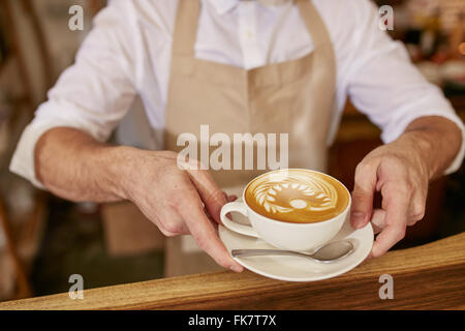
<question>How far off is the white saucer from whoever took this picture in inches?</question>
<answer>25.6 inches.</answer>
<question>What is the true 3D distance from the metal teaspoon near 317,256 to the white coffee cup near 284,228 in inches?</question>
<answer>2.1 inches.</answer>
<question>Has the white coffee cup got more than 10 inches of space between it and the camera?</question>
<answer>Yes.</answer>
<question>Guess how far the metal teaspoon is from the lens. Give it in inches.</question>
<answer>25.8 inches.</answer>
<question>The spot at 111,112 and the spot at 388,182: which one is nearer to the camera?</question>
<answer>The spot at 388,182.</answer>
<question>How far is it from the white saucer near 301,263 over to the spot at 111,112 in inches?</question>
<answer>17.6 inches.</answer>
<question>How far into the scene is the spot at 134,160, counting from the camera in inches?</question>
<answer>29.3 inches.</answer>
